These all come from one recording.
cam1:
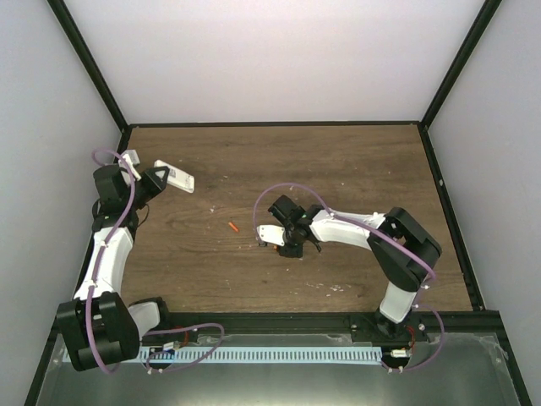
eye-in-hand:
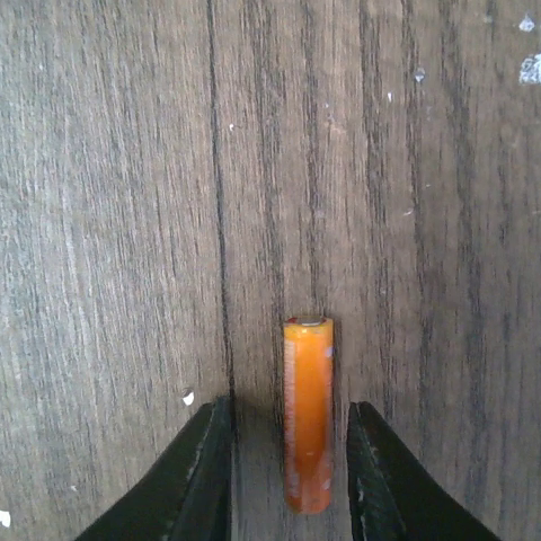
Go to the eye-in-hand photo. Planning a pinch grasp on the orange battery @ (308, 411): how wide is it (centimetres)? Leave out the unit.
1.1

